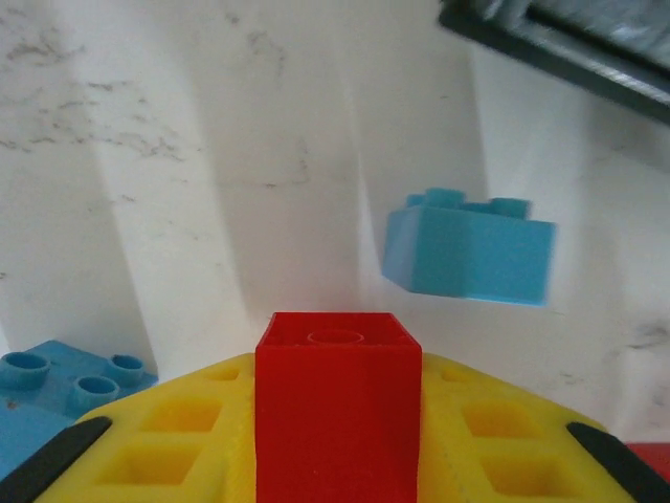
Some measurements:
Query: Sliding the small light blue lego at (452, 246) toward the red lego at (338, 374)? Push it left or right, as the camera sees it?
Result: Left.
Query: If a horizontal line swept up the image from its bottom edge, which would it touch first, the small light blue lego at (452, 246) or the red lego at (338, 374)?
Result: The red lego.
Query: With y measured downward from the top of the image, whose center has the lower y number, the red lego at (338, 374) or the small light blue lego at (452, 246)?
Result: The small light blue lego.
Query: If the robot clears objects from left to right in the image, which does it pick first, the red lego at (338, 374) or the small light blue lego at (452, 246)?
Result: The red lego.
